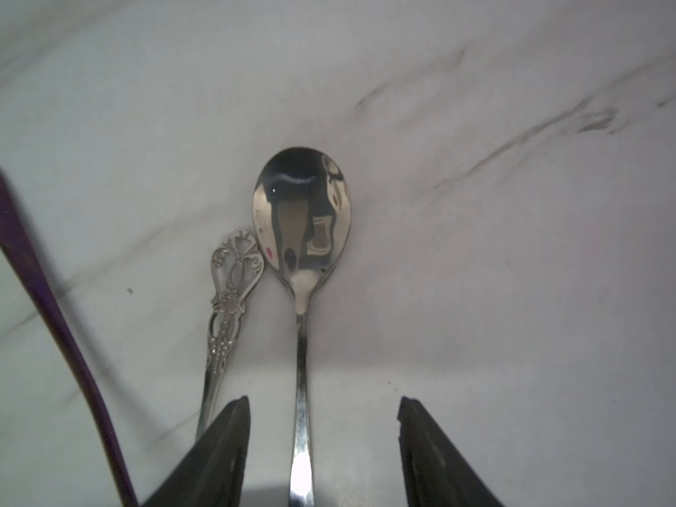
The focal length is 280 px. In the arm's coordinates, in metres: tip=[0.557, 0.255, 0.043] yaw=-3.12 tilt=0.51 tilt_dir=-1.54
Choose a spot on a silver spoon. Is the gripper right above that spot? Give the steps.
Silver spoon: at (301, 210)
Going straight down, the gripper lands at: (324, 391)
Error right in the image ≈ -0.009 m
Error up in the image ≈ 0.065 m
Image right, in the arm's axes = (cos(yaw), sin(yaw)) = (cos(-3.12), sin(-3.12)) = (-1.000, -0.022)
Image up, in the arm's axes = (-sin(yaw), cos(yaw)) = (0.022, -1.000)
Move = error right · image right + error up · image up = -0.009 · (-1.000, -0.022) + 0.065 · (0.022, -1.000) = (0.010, -0.065) m
Target = tip + move = (0.557, 0.255) + (0.010, -0.065) = (0.567, 0.190) m
Length of the move = √(0.010² + (-0.065)²) = 0.066 m
Lined up (within 0.02 m)? 0.066 ≥ 0.02, so no
